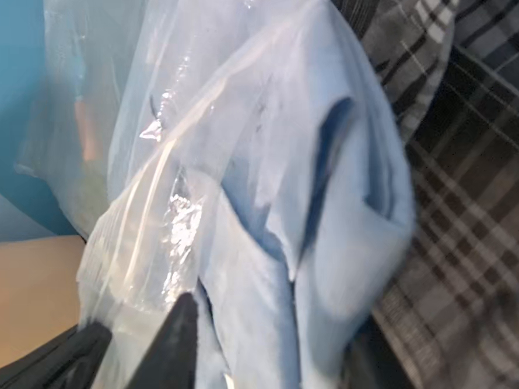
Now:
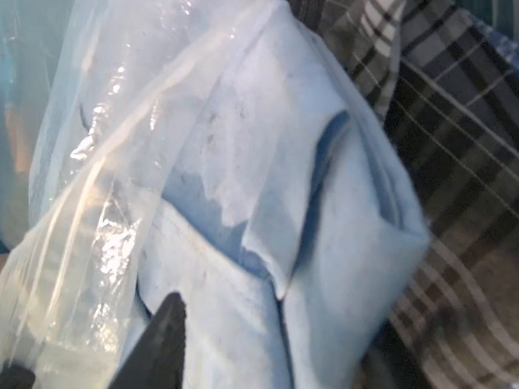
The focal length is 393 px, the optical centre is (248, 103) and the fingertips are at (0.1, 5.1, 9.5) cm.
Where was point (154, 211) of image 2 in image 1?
[210, 191]
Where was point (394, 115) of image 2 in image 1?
[453, 104]
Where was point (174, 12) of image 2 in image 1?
[235, 8]
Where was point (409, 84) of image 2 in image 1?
[468, 74]
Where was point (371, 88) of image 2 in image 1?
[416, 77]
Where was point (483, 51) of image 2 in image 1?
out of view
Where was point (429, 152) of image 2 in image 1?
[488, 139]
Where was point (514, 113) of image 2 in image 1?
out of view
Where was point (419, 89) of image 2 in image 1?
[480, 79]
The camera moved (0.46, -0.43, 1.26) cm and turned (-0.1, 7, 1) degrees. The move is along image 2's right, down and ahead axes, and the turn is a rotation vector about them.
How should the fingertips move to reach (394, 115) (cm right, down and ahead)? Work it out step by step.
In image 1: (453, 104)
Lens distortion: small, but non-square pixels can throw off triangulation
Depth ≈ 13.2 cm
Right of the camera = (x - centre x) · depth / focal length = (394 - 248) · 13.2 / 393 = 4.9 cm
Down from the camera = (y - centre y) · depth / focal length = (115 - 103) · 13.2 / 393 = 0.4 cm
Offset = (right, down, depth) - fingertips = (4.9, 0.4, 13.2) - (0.1, 5.1, 9.5) = (4.8, -4.7, 3.7) cm
Would closing now pinch that exact spot? no
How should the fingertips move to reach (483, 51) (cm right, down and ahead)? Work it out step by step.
In image 1: out of view, so can't triangulate
Depth ≈ 12.3 cm
Right of the camera = (x - centre x) · depth / focal length = (483 - 248) · 12.3 / 393 = 7.4 cm
Down from the camera = (y - centre y) · depth / focal length = (51 - 103) · 12.3 / 393 = -1.6 cm
Offset = (right, down, depth) - fingertips = (7.4, -1.6, 12.3) - (0.1, 5.1, 9.5) = (7.3, -6.7, 2.8) cm
Would closing now pinch that exact spot? no
